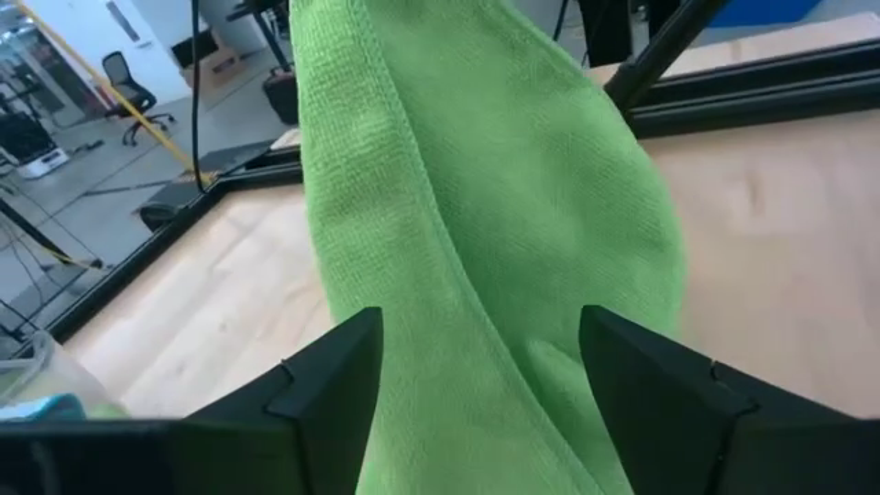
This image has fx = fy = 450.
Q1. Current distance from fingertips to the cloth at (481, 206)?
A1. Around 6.6 cm, I'd say.

